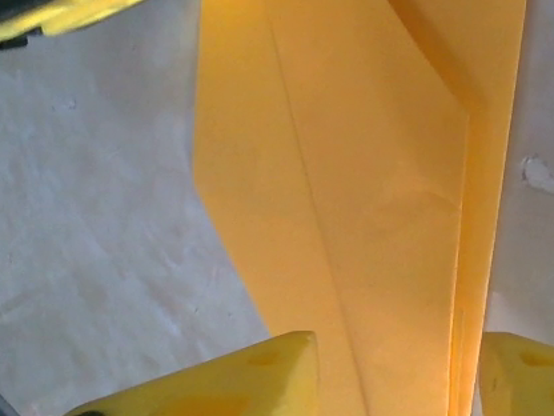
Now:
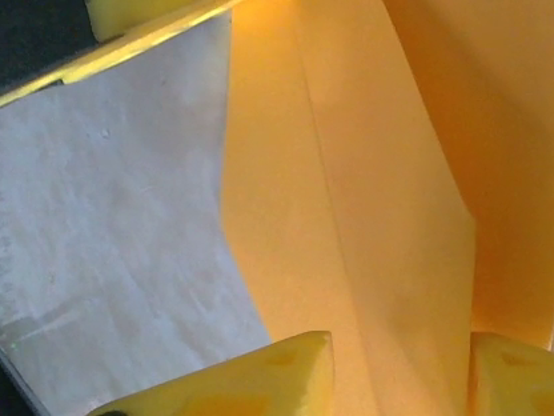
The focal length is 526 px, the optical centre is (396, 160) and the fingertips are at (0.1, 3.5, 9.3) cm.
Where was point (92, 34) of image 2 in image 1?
out of view
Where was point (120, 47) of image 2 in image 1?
out of view
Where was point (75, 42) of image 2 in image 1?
out of view
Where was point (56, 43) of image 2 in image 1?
out of view
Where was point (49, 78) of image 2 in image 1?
[38, 17]
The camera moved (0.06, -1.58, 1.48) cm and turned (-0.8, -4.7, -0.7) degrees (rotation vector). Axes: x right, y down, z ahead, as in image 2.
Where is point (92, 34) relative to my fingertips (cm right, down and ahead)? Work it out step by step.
Same point in image 1: out of view, so can't triangulate
Depth ≈ 7.7 cm
Right of the camera = (x - centre x) * depth / focal length = (92 - 396) * 7.7 / 526 = -4.5 cm
Down from the camera = (y - centre y) * depth / focal length = (34 - 160) * 7.7 / 526 = -1.8 cm
Offset = (right, down, depth) - fingertips = (-4.5, -1.8, 7.7) - (0.1, 3.5, 9.3) = (-4.6, -5.3, -1.6) cm
Between the fingers? no
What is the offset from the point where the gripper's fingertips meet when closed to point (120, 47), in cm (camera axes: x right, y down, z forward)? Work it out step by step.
Same point in image 1: out of view, so can't triangulate
Depth ≈ 8.1 cm
Right of the camera = (x - centre x) * depth / focal length = (120 - 396) * 8.1 / 526 = -4.3 cm
Down from the camera = (y - centre y) * depth / focal length = (47 - 160) * 8.1 / 526 = -1.7 cm
Offset = (right, down, depth) - fingertips = (-4.3, -1.7, 8.1) - (0.1, 3.5, 9.3) = (-4.4, -5.2, -1.2) cm
Between the fingers? no
